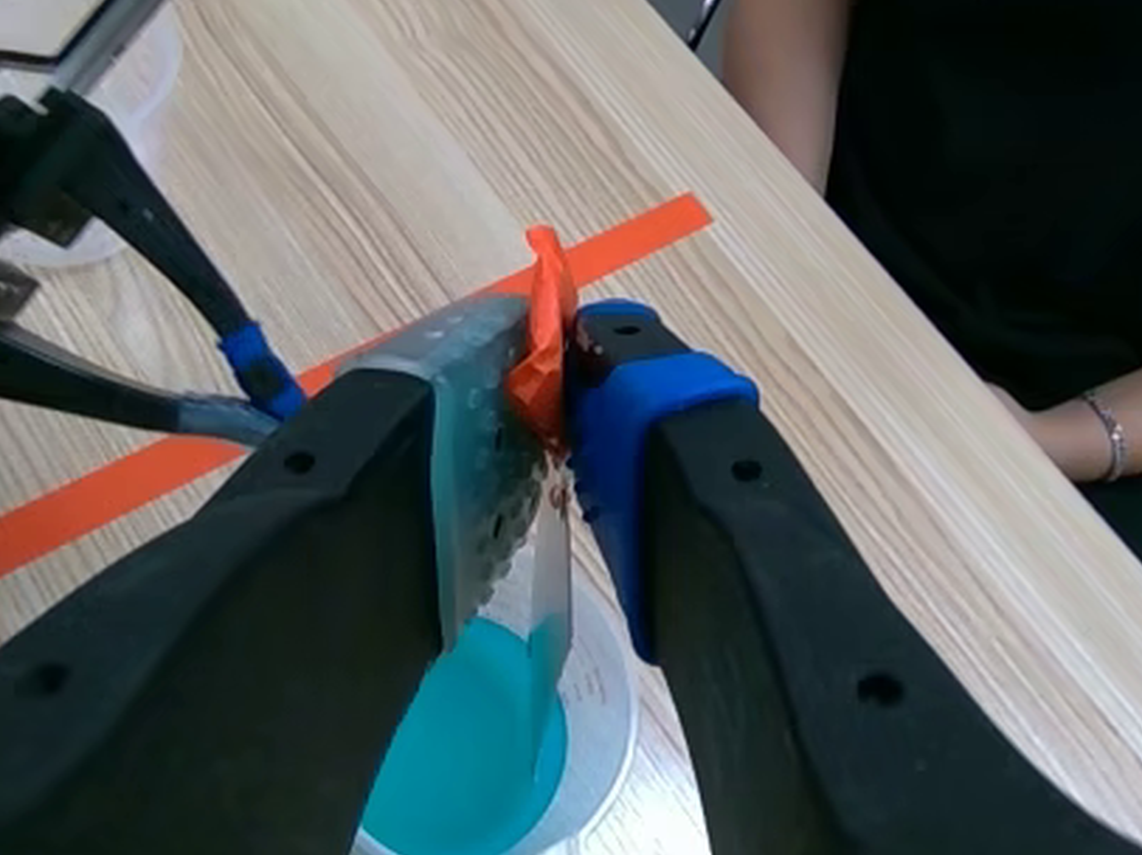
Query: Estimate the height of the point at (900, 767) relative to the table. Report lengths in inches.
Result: 13.5in
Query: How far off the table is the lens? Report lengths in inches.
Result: 15.8in
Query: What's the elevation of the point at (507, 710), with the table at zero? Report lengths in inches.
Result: 0.7in
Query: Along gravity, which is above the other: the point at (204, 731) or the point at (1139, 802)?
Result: the point at (204, 731)
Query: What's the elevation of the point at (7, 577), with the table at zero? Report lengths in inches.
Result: 0.0in
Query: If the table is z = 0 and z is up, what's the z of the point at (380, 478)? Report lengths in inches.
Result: 12.3in
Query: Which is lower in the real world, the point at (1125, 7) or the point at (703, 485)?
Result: the point at (1125, 7)
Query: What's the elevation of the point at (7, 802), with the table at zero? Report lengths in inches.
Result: 13.1in
